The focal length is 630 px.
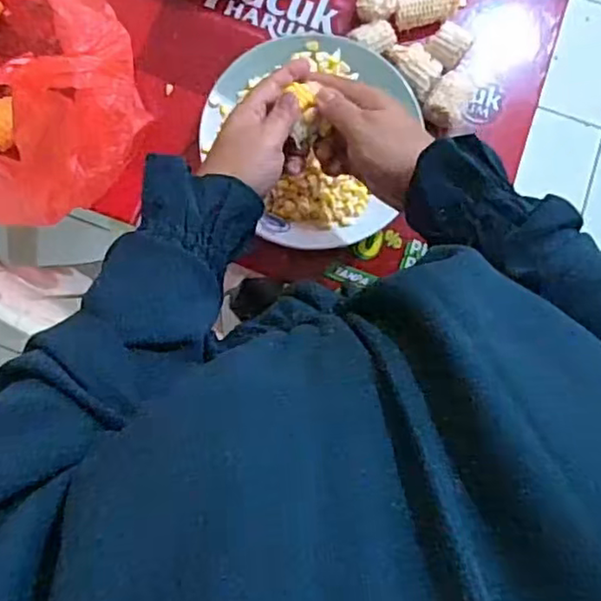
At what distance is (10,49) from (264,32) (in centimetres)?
26.7

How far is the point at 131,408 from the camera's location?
34.7cm

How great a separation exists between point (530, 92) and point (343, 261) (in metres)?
0.259

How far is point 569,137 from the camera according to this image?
56.02 inches

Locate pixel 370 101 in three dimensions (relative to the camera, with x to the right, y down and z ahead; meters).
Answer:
(0.052, -0.150, 0.454)

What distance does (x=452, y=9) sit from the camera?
0.609 metres

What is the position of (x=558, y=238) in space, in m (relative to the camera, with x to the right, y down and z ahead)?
(0.156, -0.042, 0.393)

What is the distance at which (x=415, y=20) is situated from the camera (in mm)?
611

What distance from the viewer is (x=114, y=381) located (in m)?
0.357

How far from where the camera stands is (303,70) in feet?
1.594

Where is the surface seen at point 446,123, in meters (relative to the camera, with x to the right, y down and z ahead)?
(0.141, -0.176, 0.605)

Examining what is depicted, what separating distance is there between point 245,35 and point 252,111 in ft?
0.680

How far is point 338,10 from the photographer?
0.624 metres

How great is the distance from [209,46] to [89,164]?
9.14 inches

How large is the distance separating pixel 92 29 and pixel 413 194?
26.9cm

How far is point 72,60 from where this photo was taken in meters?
0.421

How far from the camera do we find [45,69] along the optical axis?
16.72 inches
